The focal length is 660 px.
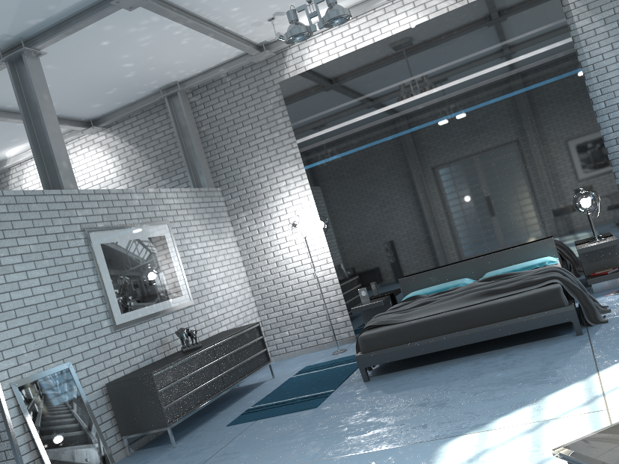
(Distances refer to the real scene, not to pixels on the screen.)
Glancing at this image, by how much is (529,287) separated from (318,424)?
2.22 metres

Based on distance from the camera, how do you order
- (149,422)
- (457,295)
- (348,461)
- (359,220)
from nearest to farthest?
(348,461)
(149,422)
(457,295)
(359,220)

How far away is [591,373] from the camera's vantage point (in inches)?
167

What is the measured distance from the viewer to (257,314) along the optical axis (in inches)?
355

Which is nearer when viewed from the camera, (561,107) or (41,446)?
(41,446)

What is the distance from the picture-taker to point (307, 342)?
348 inches

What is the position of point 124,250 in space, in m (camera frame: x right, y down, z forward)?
(-1.88, 0.19, 6.71)

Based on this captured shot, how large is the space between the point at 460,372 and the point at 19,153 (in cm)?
761

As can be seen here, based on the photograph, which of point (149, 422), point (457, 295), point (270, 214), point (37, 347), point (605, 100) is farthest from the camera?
point (270, 214)

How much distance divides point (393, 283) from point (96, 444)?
4128mm

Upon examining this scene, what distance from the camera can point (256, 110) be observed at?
29.1 ft

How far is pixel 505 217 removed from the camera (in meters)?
7.73

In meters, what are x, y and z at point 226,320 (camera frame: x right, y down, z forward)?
(-1.03, 1.10, 8.22)

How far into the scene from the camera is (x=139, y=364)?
21.0 ft

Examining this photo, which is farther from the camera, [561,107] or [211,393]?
[561,107]

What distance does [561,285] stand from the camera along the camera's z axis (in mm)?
5471

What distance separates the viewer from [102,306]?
6167 mm

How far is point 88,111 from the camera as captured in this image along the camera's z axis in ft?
29.7

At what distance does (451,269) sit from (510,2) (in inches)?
122

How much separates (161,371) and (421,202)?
384 cm

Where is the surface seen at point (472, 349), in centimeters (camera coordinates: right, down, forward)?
(149, 107, 605)

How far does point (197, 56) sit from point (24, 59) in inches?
94.8
